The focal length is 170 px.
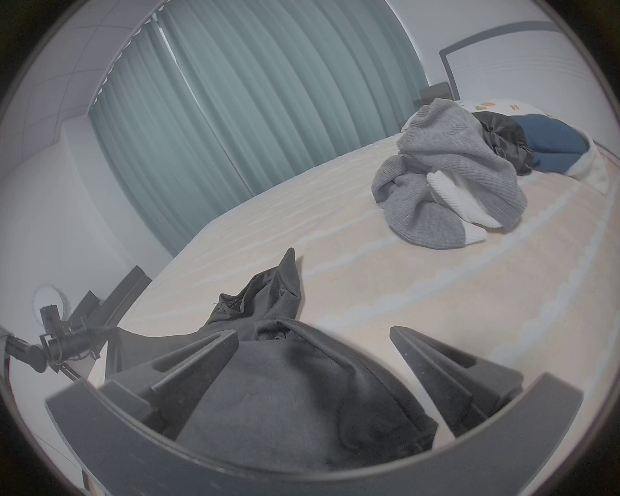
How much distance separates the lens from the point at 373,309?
13.0cm

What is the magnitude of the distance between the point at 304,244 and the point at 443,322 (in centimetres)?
20.6

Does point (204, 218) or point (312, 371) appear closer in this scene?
point (312, 371)

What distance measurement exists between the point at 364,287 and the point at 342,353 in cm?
7.0

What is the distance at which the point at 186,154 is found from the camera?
3.911 ft

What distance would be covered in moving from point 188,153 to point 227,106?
1.850ft

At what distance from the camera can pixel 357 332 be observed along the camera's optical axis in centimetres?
12.1

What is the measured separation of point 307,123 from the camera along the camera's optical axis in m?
1.056

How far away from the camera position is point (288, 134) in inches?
43.63

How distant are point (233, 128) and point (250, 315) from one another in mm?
1470

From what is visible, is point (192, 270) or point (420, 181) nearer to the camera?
point (420, 181)

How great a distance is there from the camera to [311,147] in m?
1.163

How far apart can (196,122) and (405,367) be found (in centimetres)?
179.8

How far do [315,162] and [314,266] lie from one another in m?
1.237

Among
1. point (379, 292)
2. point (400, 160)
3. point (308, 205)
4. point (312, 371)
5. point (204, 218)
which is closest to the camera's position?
point (312, 371)

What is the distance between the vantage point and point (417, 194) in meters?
0.172

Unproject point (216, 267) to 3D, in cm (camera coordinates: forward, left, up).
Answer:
(36.4, 21.9, -4.4)

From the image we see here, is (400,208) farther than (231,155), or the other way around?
(231,155)

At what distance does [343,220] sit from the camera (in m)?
0.265

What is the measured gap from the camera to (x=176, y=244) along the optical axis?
6.147 feet

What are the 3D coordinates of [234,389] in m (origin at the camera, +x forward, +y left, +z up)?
(0.105, 0.061, -0.116)

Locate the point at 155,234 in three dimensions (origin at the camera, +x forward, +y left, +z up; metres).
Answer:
(1.809, 2.143, 0.200)

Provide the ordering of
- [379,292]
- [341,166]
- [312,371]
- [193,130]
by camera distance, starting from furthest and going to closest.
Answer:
[193,130]
[341,166]
[379,292]
[312,371]
